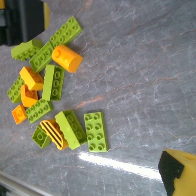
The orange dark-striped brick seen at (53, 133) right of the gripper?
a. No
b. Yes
a
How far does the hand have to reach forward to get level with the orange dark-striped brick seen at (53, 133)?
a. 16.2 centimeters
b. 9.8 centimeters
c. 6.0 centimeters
a
